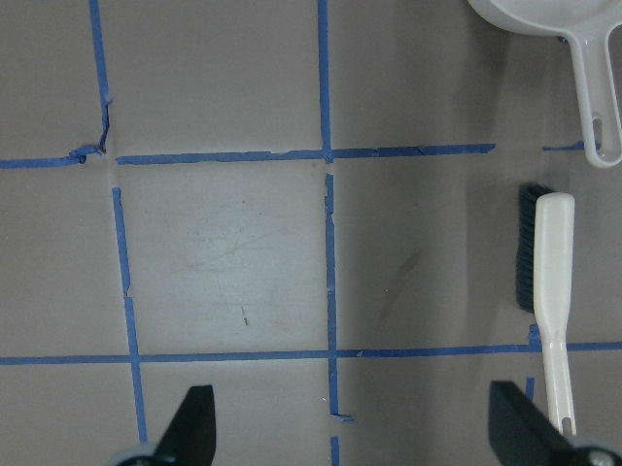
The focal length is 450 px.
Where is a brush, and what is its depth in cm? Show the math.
Location: (547, 211)
Edges: (544, 186), (546, 390)
Size in the image = √((546 − 544)² + (390 − 186)²) = 204 px
Physical size ≈ 22.3 cm
Distance = focal length × physical size ÷ size in the image = 450 × 22.3 ÷ 204 = 49.2 cm
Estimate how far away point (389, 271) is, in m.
0.525
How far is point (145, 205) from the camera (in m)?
0.511
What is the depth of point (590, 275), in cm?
52.4
